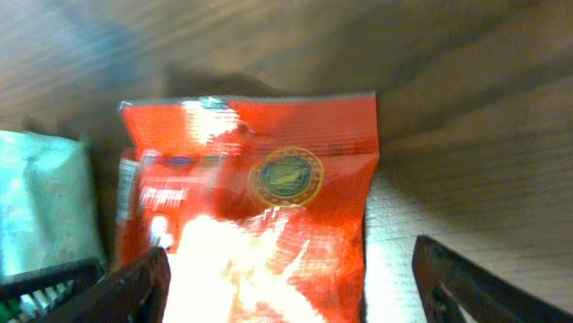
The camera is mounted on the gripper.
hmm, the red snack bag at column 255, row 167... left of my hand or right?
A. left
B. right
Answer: A
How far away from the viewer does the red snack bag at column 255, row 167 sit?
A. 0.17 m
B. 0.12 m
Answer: B
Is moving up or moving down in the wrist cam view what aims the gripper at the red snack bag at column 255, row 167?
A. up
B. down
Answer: A
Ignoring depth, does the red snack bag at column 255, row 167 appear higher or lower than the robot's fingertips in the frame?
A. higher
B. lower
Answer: A
